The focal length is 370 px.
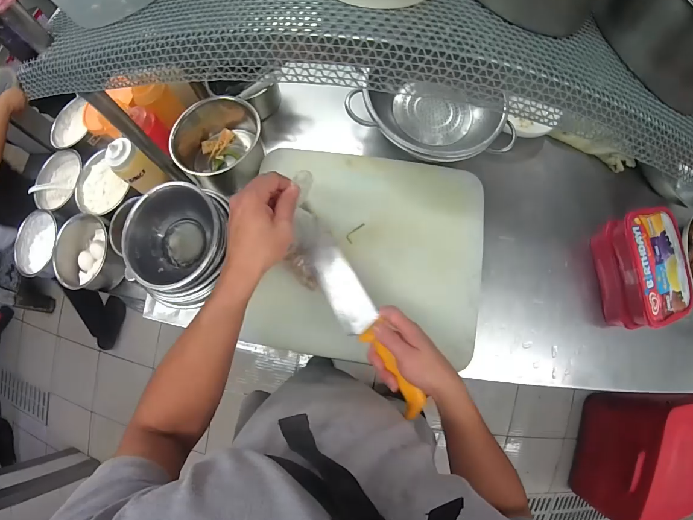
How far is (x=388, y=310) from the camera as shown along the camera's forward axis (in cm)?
47.7

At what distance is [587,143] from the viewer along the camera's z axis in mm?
655

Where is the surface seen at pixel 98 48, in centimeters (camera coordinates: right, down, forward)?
(-20.6, -18.9, 23.0)

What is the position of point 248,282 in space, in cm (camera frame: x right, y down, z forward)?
(-9.8, 2.2, 36.4)

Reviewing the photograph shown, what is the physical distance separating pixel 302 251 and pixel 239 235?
0.495 feet

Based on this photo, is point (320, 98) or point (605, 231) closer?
point (605, 231)

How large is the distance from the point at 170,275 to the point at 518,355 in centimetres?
58.4

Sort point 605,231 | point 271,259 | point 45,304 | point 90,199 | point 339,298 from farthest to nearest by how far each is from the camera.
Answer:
1. point 45,304
2. point 90,199
3. point 605,231
4. point 339,298
5. point 271,259

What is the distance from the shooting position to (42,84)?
24.5 centimetres

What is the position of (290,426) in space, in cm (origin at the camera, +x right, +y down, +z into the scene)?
(-4.3, 13.5, 27.9)

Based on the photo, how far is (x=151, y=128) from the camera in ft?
1.814

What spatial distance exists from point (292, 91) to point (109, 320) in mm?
1236

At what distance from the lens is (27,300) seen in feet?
4.293

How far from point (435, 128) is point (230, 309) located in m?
0.477

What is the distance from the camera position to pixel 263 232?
369 millimetres

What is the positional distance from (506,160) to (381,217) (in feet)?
0.992

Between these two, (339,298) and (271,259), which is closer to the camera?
(271,259)

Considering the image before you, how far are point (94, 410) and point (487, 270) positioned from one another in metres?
1.734

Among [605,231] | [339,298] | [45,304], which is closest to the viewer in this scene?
[339,298]

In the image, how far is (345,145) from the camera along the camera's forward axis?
808 millimetres

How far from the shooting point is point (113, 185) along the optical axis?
25.18 inches

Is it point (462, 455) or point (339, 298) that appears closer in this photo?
point (462, 455)

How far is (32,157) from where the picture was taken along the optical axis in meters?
1.316
